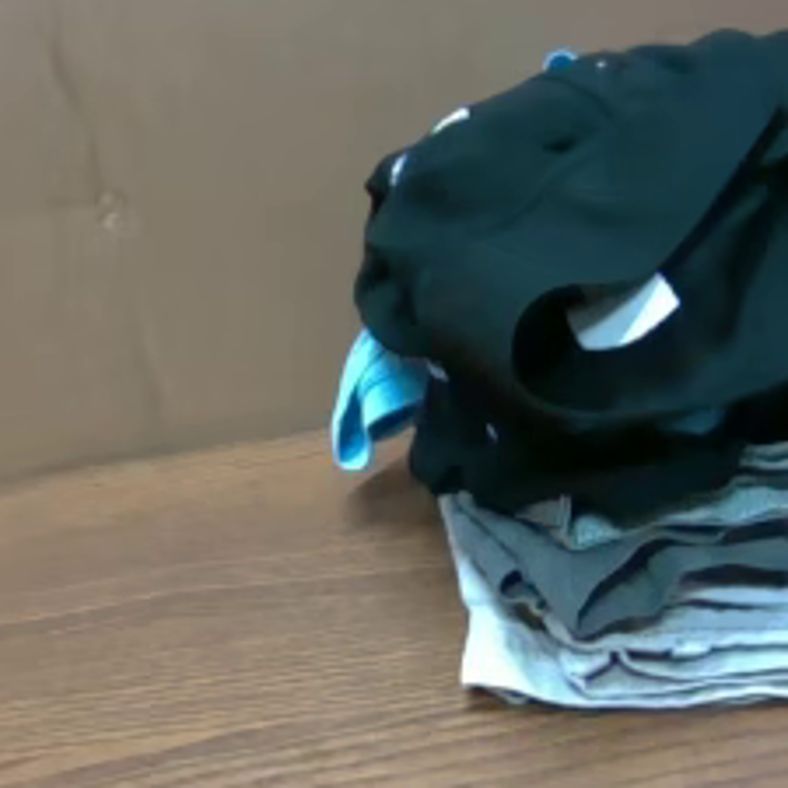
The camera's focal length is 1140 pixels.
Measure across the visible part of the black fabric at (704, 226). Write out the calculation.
True span ≈ 14.6 cm
Endpoints: (642, 51), (780, 437)
Span in pixels = √((780 − 642)² + (437 − 51)²) = 410 px
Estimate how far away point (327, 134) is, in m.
0.575
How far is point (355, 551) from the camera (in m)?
0.512
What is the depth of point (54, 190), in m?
0.589
